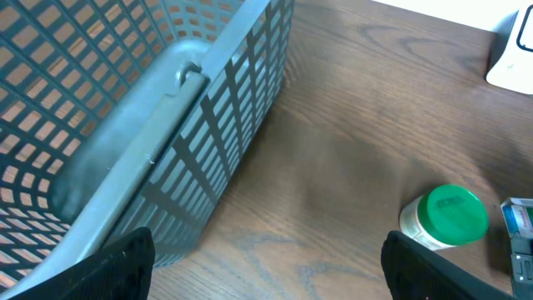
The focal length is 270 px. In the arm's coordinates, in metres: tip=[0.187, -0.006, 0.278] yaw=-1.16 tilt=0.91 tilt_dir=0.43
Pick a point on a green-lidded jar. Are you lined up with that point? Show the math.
Green-lidded jar: pixel (445, 217)
Where the gripper would land if lowered vertically: (270, 273)
Offset right in the image ≈ 0.194 m
Offset up in the image ≈ 0.055 m
Image right, in the arm's axes = (cos(yaw), sin(yaw)) = (cos(-1.16), sin(-1.16)) = (0.399, -0.917)
Image up, in the arm's axes = (-sin(yaw), cos(yaw)) = (0.917, 0.399)
Move = offset right × image right + offset up × image up = 0.194 × (0.399, -0.917) + 0.055 × (0.917, 0.399) = (0.128, -0.156) m
New position = tip + move = (0.187, -0.006) + (0.128, -0.156) = (0.315, -0.162) m
Length of the move = √(0.128² + (-0.156)²) = 0.202 m
Lined up (within 0.02 m)? 0.202 ≥ 0.02, so no
